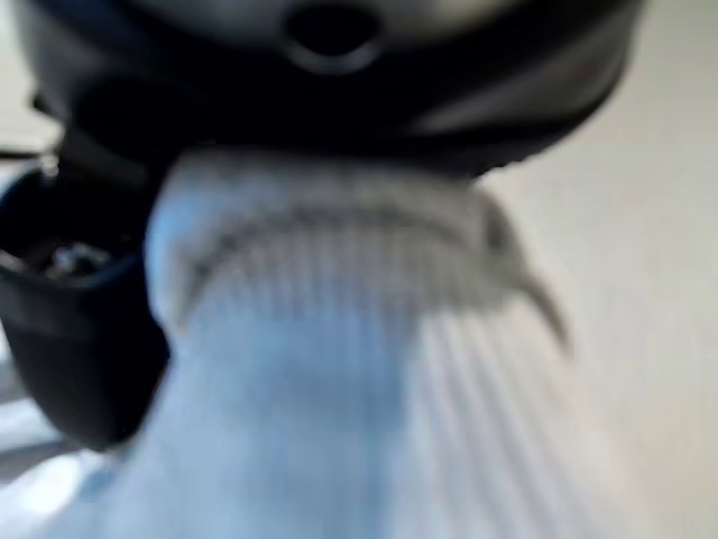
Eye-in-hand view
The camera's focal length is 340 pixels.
Question: Can you tell me which is farther away, the spot at pixel [562, 357] or the spot at pixel [26, 359]? Return JSON.
Answer: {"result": "spot at pixel [562, 357]"}

Question: In this picture, how far from the camera is the spot at pixel [449, 262] (centimeters)? Return JSON.
Answer: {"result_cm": 6.1}

Question: Which is nearest the camera out of the spot at pixel [554, 131] and the spot at pixel [281, 490]? Return JSON.
Answer: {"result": "spot at pixel [281, 490]"}

Question: how far apart the spot at pixel [26, 359] and the spot at pixel [173, 309]
I need it in centimeters. Return JSON.
Answer: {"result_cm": 2.6}

Question: Distance of the spot at pixel [173, 309] from the lens (centimeters)? Return JSON.
Answer: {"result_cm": 5.6}

